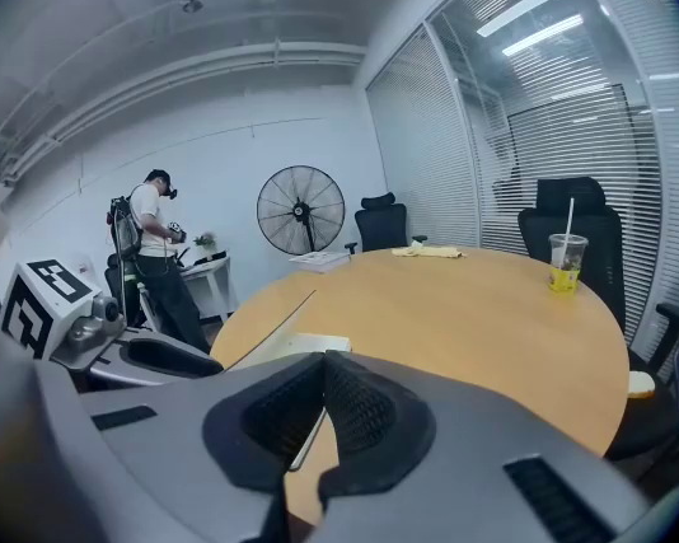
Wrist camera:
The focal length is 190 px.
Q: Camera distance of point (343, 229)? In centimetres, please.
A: 212.8
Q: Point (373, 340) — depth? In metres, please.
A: 0.335
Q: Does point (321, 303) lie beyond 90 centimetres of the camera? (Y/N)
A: N
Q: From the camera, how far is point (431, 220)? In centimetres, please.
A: 154.5
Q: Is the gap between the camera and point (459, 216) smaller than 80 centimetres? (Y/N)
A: N
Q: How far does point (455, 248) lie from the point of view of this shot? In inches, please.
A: 30.9
